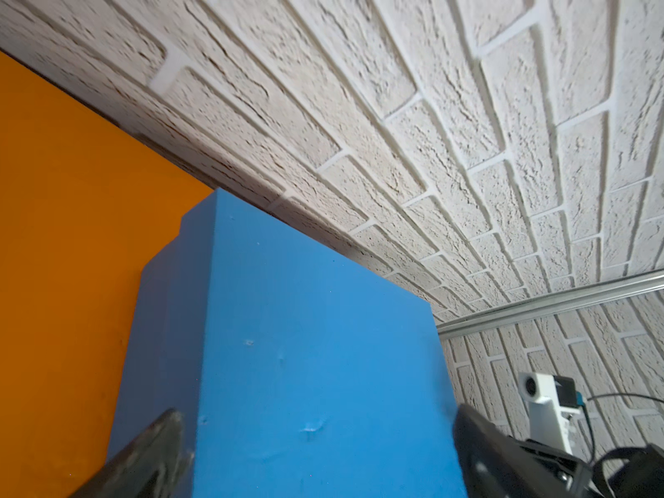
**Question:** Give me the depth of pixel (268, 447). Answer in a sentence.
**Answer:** The estimated depth of pixel (268, 447) from the camera is 14.5 cm.

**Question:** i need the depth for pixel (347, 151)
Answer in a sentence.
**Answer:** Pixel (347, 151) has a depth from the camera of 32.5 cm.

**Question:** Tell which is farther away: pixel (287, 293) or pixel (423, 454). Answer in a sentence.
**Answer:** Comparing pixel (287, 293) with pixel (423, 454), the object at greater depth is pixel (423, 454).

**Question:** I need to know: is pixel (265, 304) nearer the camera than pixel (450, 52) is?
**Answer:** yes

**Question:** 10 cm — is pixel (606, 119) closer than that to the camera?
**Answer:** no

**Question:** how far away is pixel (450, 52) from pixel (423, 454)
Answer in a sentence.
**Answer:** A straight line from pixel (423, 454) to pixel (450, 52) would be 32.9 cm long.

